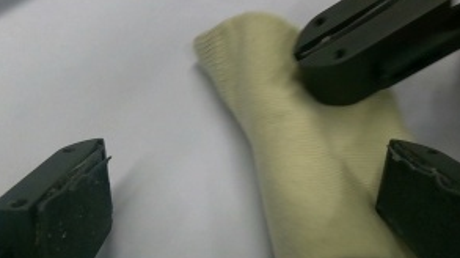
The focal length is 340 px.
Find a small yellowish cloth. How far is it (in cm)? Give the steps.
Pixel: (319, 143)
Opposite edges: (258, 174), (401, 120)
Apparent size = √((401 - 258)² + (174 - 120)²) = 153 px
Physical size ≈ 4.4 cm
Depth = focal length · physical size / apparent size = 340 · 4.4 / 153 = 9.8 cm
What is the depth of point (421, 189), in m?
0.072
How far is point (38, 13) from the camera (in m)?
0.137
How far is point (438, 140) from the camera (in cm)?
13.9
